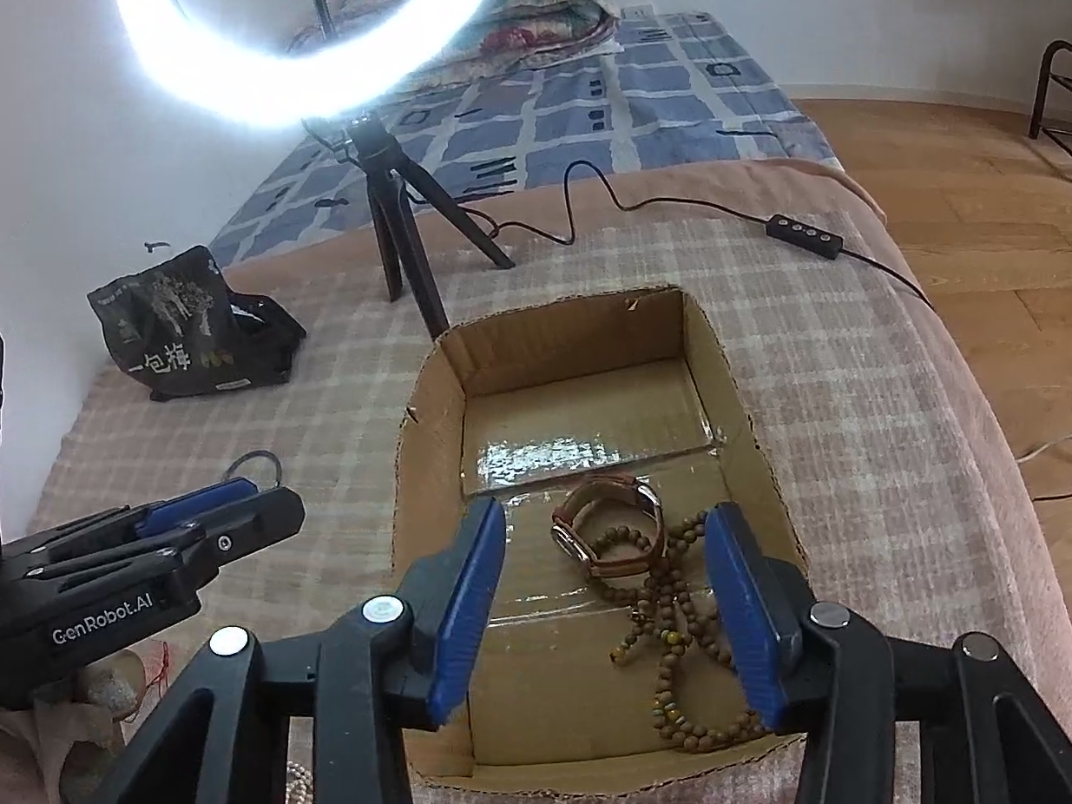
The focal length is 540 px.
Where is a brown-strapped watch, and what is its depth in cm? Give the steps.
Location: (605, 485)
Edge pixels: (577, 563), (650, 489)
Size in pixels = sqrt((650 - 577)**2 + (563 - 489)**2) = 104 px
Real size ~ 5.4 cm
Depth = focal length * real size / size in pixels = 540 * 5.4 / 104 = 28.0 cm
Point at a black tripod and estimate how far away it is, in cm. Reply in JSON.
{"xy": [369, 144], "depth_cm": 32.5}
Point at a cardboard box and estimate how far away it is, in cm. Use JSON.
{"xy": [533, 398], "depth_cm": 35.4}
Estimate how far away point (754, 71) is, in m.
0.820
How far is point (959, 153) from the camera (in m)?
1.143
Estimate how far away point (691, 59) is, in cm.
91.5
